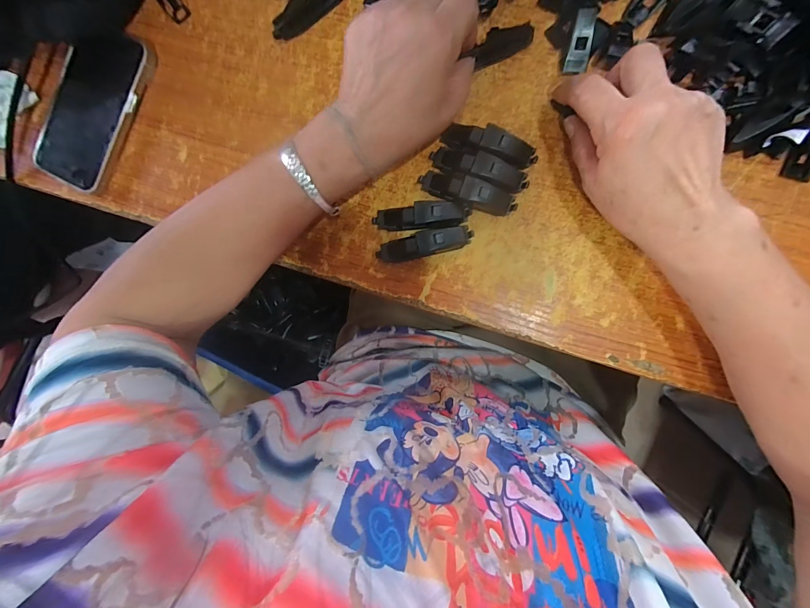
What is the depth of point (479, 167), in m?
0.270
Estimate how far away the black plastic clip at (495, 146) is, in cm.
27.8
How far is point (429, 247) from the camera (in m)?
0.277
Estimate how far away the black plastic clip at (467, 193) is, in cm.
28.2
